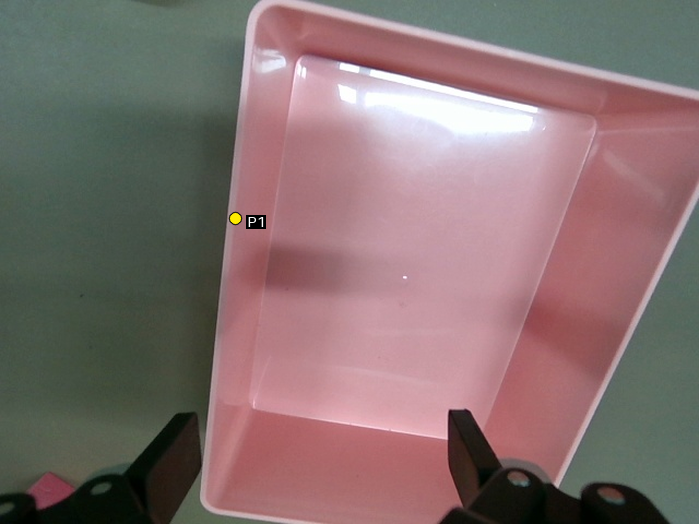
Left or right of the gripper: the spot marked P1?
left

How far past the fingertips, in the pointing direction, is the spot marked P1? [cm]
~7.4 centimeters

